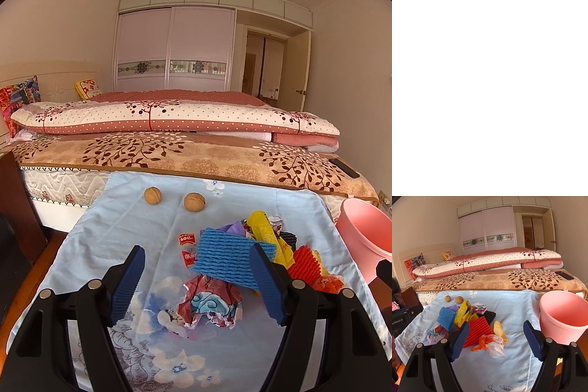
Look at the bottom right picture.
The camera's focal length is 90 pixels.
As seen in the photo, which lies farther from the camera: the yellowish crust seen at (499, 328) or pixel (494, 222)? Pixel (494, 222) is more distant.
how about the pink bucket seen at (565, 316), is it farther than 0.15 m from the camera yes
